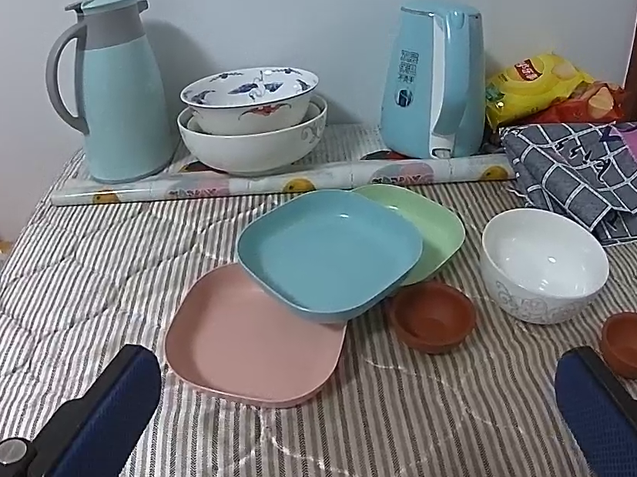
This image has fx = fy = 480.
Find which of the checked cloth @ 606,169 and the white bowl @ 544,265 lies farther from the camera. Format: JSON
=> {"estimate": "checked cloth"}
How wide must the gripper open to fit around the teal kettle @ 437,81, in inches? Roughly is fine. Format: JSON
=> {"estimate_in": 5}
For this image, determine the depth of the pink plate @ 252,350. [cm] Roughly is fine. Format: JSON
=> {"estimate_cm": 38}
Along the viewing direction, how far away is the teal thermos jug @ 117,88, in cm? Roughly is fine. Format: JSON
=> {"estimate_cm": 52}
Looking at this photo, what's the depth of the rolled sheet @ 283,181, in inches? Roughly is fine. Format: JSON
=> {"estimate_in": 22}
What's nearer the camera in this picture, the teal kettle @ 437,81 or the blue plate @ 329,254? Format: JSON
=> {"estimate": "blue plate"}
